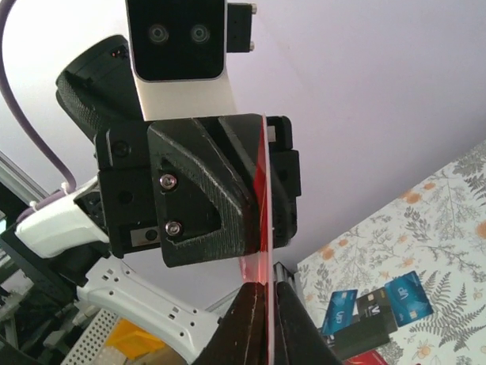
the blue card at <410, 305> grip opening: 51 mm
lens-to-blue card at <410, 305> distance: 491 mm
